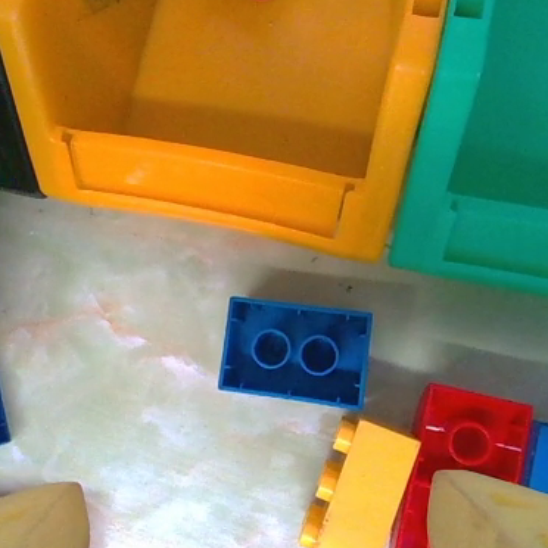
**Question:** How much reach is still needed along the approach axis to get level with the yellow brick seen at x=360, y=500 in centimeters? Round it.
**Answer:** About 6 cm

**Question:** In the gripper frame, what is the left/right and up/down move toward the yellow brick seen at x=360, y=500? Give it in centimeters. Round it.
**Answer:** 3 cm right; 6 cm down

